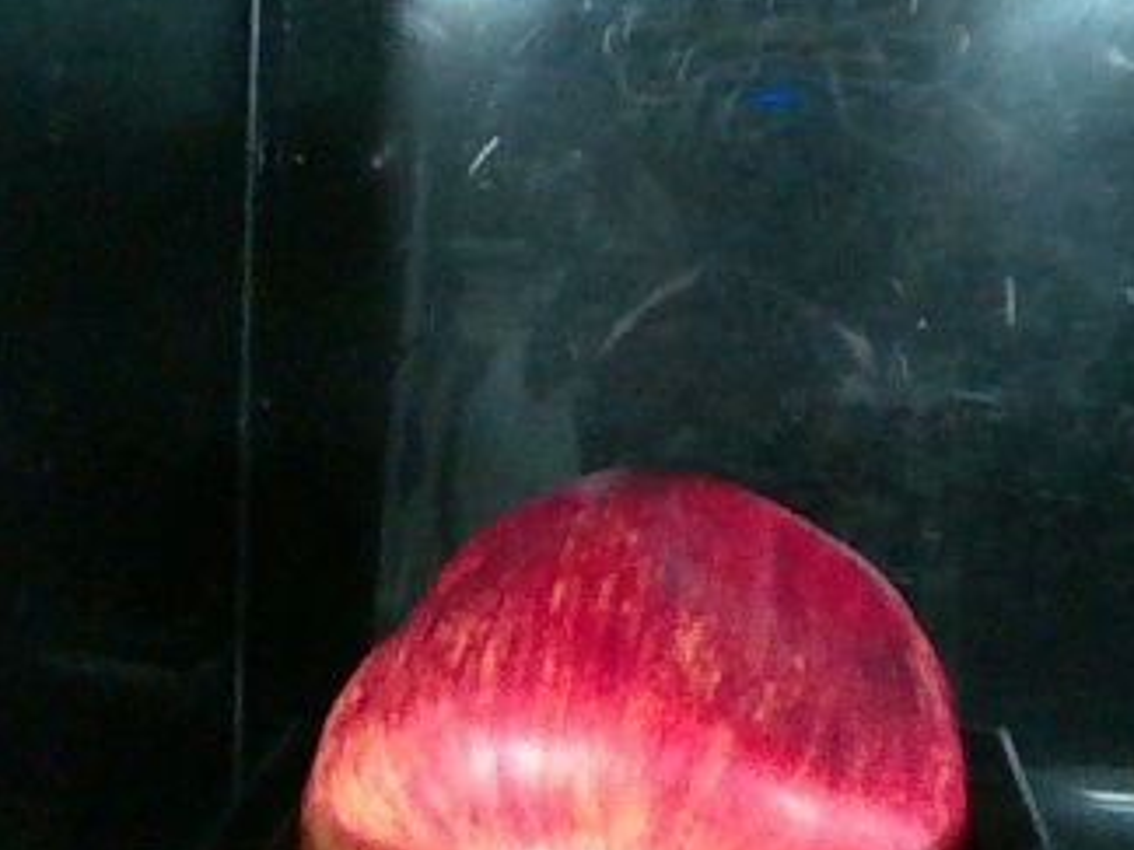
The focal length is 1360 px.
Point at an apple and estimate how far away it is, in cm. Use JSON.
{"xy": [638, 792], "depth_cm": 11.5}
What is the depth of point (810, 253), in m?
0.217
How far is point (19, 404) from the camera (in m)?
0.164
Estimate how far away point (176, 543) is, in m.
0.209
